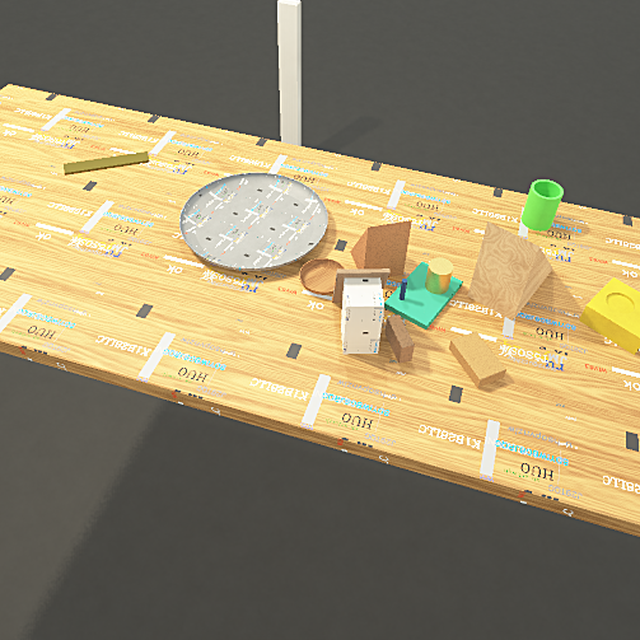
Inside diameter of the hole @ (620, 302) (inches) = 1.5
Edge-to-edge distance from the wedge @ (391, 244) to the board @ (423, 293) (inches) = 0.5
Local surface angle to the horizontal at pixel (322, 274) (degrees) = 1
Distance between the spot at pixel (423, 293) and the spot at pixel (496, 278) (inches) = 4.2
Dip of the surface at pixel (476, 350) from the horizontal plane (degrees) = 0
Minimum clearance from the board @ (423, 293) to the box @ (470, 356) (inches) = 1.6
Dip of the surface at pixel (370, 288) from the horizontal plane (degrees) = 0
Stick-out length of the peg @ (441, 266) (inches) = 1.6
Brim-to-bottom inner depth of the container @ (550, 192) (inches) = 2.5
